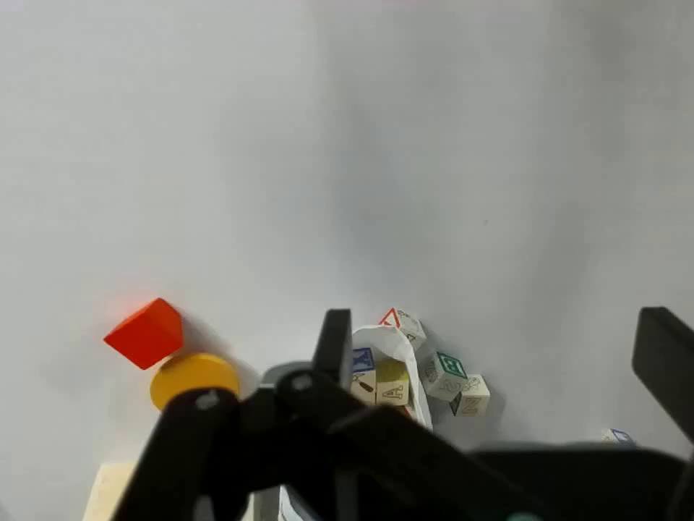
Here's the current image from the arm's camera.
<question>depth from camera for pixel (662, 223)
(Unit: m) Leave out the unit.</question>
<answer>0.457</answer>
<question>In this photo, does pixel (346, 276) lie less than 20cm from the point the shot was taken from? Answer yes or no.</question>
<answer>No.</answer>
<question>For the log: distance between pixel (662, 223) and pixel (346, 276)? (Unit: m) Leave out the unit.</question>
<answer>0.289</answer>
